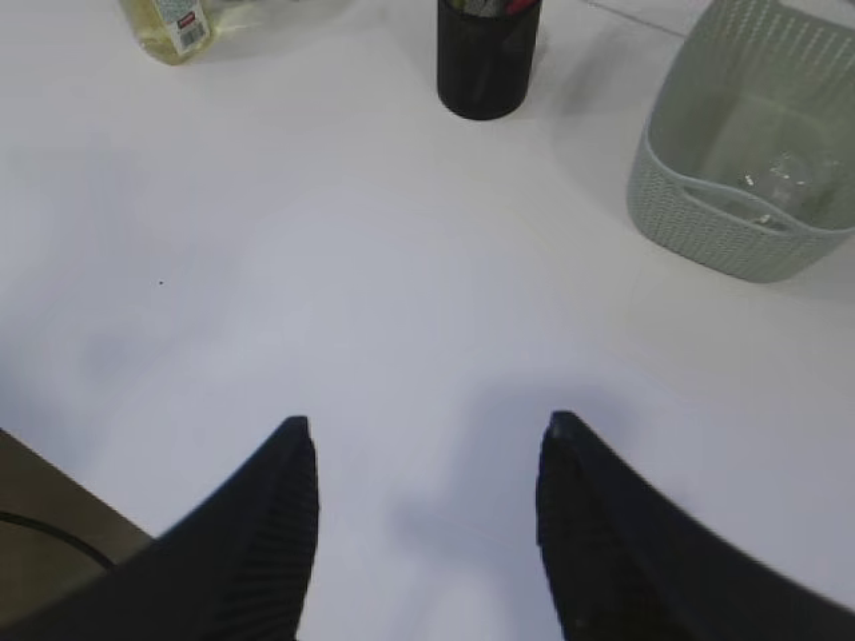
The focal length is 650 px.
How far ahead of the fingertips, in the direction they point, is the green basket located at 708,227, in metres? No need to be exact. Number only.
0.31
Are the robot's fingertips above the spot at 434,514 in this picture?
yes
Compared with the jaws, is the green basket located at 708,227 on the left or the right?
right
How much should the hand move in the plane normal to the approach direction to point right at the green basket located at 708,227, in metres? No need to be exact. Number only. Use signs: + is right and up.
0.19, -0.07
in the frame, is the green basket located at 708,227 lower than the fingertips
no
